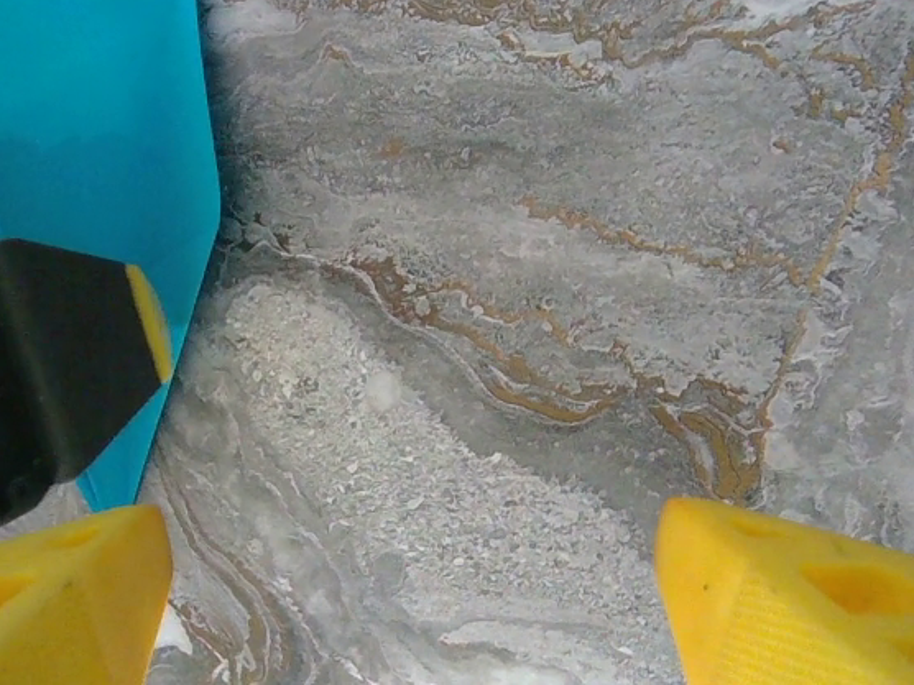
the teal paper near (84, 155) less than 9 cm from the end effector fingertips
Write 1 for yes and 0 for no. 0
